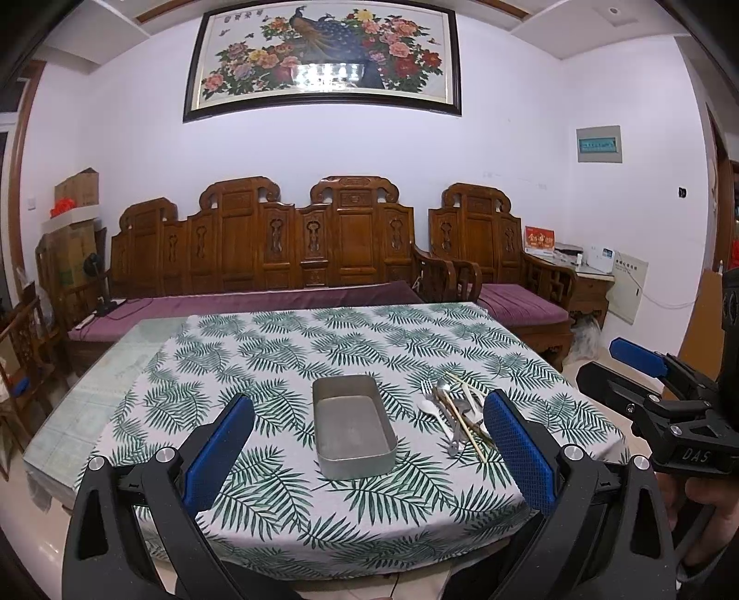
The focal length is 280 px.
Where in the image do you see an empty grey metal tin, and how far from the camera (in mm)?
(353, 427), 490 mm

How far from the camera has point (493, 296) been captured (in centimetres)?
147.2

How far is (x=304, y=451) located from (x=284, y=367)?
27.7 cm

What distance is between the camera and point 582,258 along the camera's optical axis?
5.462 ft

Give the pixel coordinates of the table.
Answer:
[92, 397]

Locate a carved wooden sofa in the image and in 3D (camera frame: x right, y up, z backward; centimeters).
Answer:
(286, 249), at (-47.8, 37.5, -156.9)

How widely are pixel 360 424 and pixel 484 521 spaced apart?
28.3cm

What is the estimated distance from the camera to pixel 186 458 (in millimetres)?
68

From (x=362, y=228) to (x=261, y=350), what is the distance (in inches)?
43.22

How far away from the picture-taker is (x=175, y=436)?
0.413m

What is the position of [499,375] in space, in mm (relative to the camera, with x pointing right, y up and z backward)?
(322, -150, -639)

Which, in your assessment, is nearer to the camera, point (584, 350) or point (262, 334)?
point (262, 334)

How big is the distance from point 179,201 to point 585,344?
2.898m

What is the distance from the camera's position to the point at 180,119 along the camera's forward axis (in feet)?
3.982

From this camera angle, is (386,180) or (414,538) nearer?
(414,538)

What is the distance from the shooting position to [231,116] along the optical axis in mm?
1291

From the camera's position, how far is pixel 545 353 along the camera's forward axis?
1388 millimetres

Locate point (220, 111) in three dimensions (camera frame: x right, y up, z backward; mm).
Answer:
(-928, 1269, -1253)

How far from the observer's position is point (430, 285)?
1.373 m

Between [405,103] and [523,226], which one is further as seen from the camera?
[523,226]
